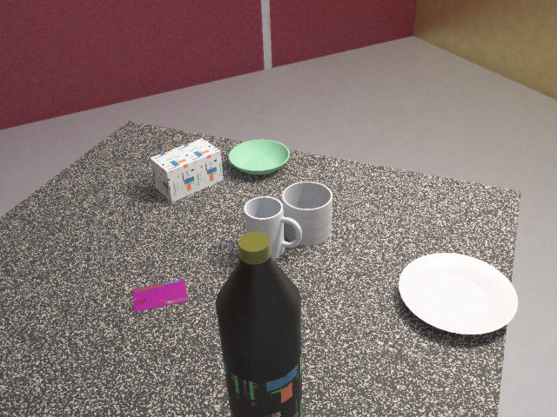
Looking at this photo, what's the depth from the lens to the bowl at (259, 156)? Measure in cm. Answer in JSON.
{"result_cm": 125.0}
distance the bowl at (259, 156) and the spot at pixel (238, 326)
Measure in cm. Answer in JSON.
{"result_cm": 74.7}
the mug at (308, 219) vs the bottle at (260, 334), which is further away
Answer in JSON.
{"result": "mug"}
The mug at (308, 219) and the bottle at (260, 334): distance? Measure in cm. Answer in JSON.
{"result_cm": 44.4}
